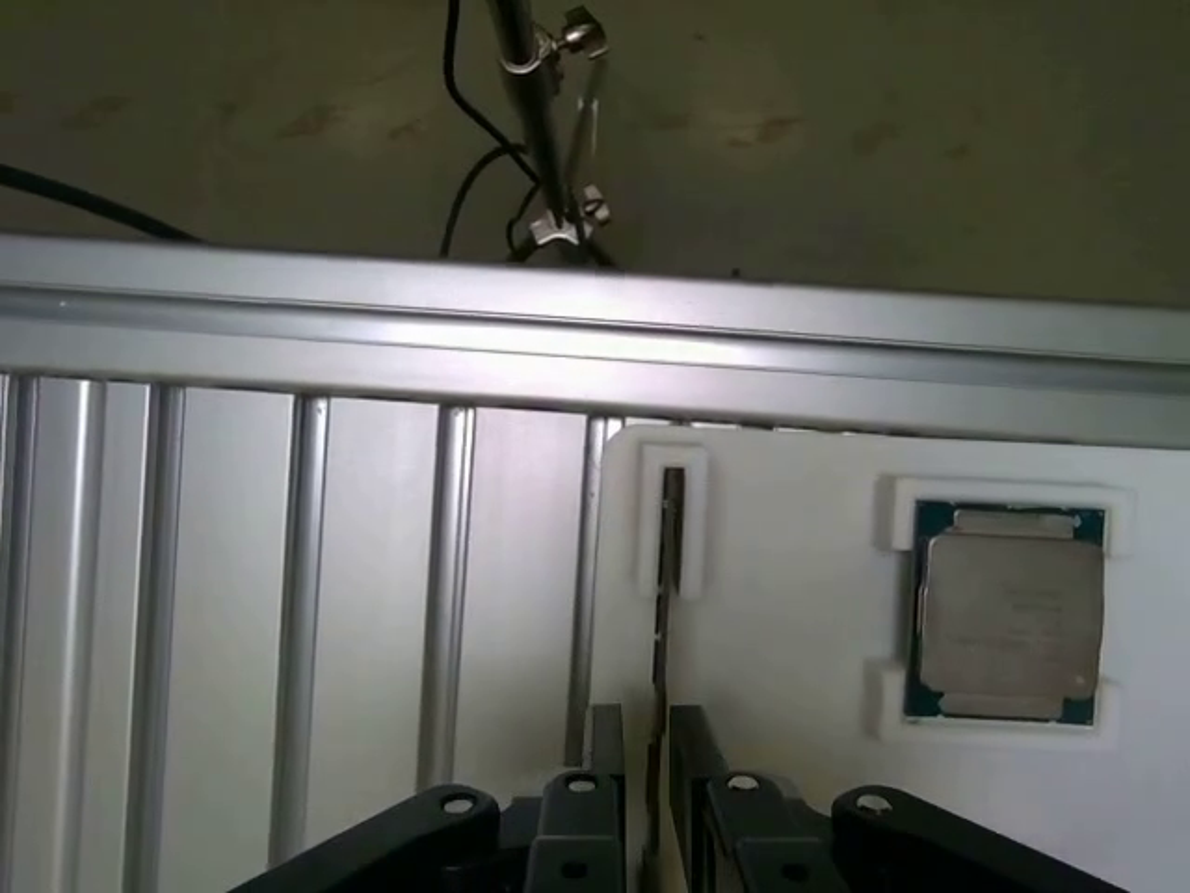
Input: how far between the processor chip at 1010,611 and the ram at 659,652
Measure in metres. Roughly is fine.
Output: roughly 0.08 metres
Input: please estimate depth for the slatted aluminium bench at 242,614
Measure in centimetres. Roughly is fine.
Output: I'd estimate 19 centimetres.
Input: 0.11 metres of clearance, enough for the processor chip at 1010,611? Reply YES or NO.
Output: YES.
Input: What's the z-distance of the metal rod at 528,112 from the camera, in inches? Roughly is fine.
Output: The depth is 16 inches.
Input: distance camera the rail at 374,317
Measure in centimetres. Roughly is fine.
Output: Depth: 20 centimetres.
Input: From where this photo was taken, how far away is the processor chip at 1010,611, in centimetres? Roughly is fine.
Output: The camera is 17 centimetres from the processor chip at 1010,611.
